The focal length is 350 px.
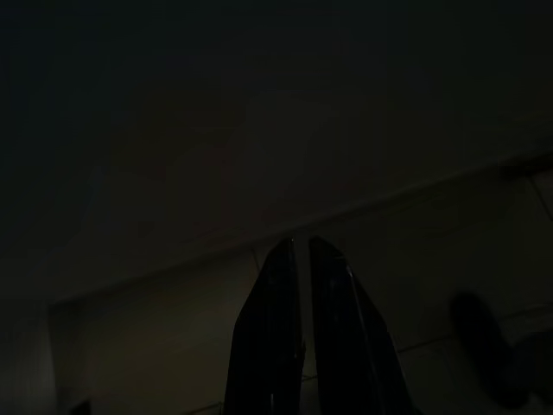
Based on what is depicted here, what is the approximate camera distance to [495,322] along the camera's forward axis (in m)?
0.602

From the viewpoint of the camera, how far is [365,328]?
0.070m
